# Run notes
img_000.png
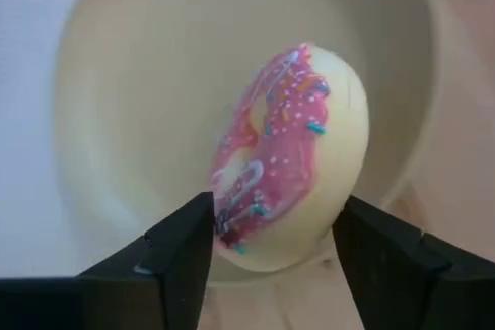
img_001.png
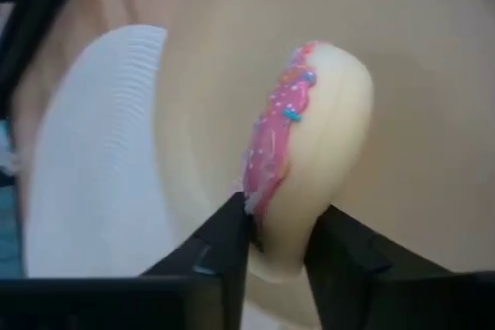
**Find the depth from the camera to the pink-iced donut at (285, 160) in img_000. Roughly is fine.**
8 cm.

